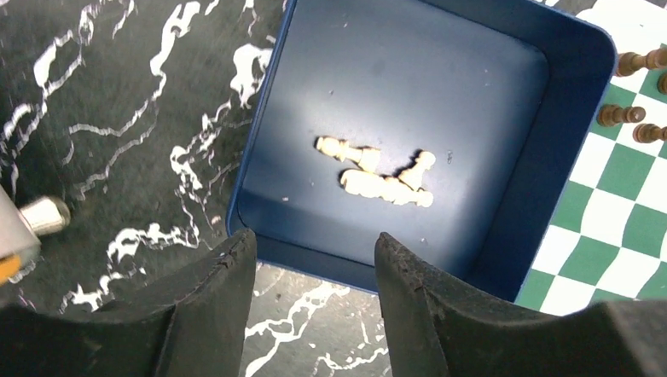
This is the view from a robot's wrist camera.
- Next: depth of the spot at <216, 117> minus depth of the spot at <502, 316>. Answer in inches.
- The gap is 7.1 inches.
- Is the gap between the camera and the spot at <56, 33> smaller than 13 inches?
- Yes
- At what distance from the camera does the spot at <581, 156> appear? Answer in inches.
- Approximately 11.0 inches.
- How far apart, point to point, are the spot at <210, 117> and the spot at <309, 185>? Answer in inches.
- That's roughly 3.2 inches.
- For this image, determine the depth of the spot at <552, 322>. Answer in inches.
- 1.6 inches, roughly.
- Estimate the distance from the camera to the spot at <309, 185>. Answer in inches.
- 10.2 inches.
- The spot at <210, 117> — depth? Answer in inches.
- 9.7 inches.
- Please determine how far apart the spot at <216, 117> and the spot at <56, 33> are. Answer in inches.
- Close to 4.4 inches.
